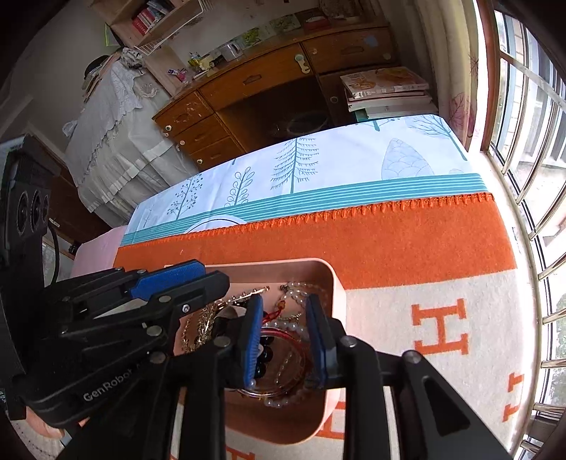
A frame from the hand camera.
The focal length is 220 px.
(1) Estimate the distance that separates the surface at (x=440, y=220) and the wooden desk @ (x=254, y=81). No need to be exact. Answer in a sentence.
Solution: The direct distance between the surface at (x=440, y=220) and the wooden desk @ (x=254, y=81) works out to 879 mm.
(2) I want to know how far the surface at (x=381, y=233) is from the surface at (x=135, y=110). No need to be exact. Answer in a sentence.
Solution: The distance of the surface at (x=381, y=233) from the surface at (x=135, y=110) is about 1364 mm.
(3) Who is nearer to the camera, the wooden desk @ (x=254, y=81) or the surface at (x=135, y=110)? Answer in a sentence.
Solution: Comparing how far the wooden desk @ (x=254, y=81) and the surface at (x=135, y=110) are from the camera, the nearer is the wooden desk @ (x=254, y=81).
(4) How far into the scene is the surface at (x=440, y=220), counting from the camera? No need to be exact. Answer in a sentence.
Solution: The camera sees the surface at (x=440, y=220) at a depth of 152 mm.
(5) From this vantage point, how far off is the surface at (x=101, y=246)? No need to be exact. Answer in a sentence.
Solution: From the lens, the surface at (x=101, y=246) is about 840 mm away.
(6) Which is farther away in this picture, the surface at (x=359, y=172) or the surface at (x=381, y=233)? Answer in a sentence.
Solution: In this photo, of the surface at (x=359, y=172) and the surface at (x=381, y=233), the more distant one is the surface at (x=359, y=172).
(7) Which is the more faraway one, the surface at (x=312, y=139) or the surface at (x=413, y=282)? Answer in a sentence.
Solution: In this photo, of the surface at (x=312, y=139) and the surface at (x=413, y=282), the more distant one is the surface at (x=312, y=139).
